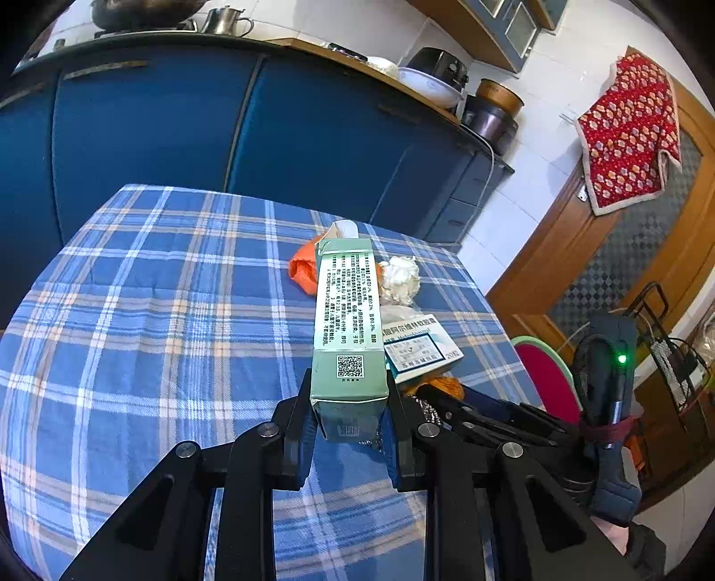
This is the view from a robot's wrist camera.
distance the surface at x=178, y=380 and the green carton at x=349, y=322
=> 13.2 cm.
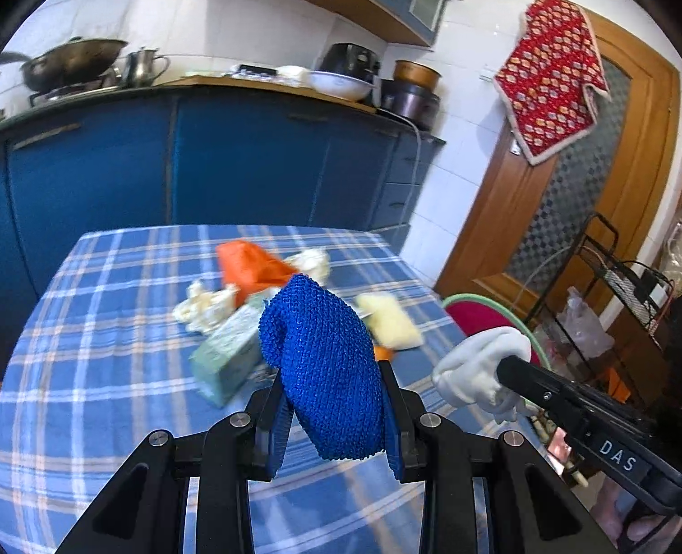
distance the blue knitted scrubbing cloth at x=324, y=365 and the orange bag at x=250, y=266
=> 19.6 cm.
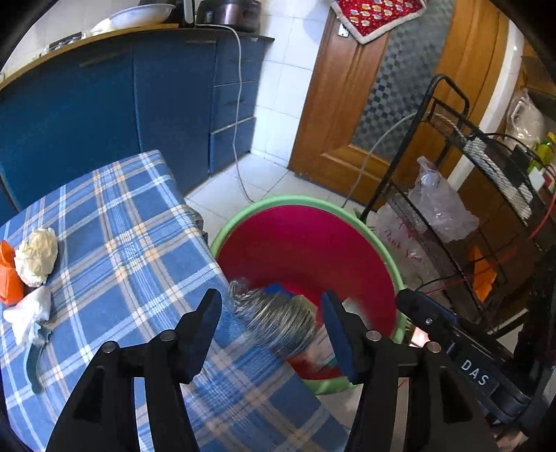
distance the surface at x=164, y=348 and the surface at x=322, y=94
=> 110.9 cm.
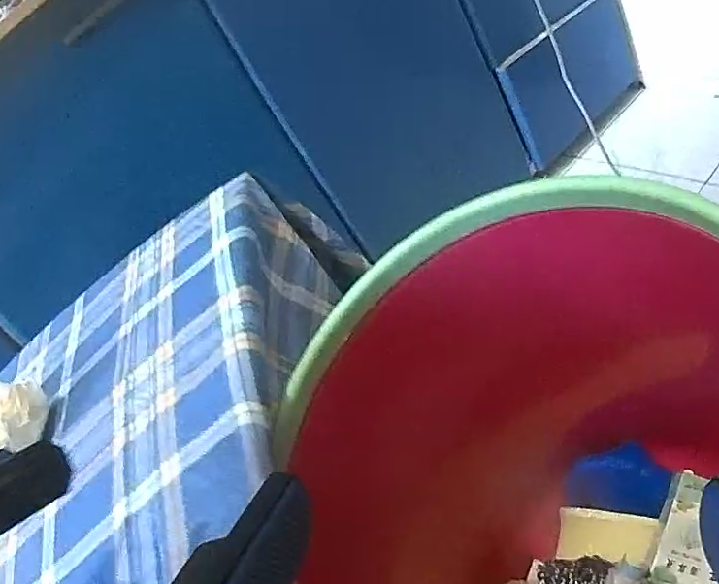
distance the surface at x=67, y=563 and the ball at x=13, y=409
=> 11.9 cm.
